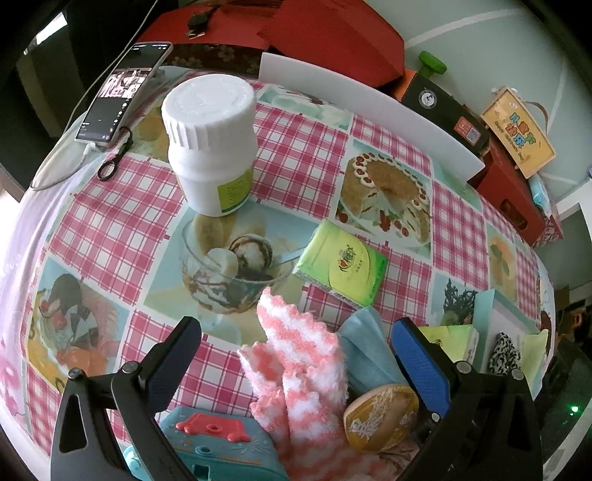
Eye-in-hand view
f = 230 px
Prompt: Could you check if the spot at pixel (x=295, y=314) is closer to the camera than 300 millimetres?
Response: yes

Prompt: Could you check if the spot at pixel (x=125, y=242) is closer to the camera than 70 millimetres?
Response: no

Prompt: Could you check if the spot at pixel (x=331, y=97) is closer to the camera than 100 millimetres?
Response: no

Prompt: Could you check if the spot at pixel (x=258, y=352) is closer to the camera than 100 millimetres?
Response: no

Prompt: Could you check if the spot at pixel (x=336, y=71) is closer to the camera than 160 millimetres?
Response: no

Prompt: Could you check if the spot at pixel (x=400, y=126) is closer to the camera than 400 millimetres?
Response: yes

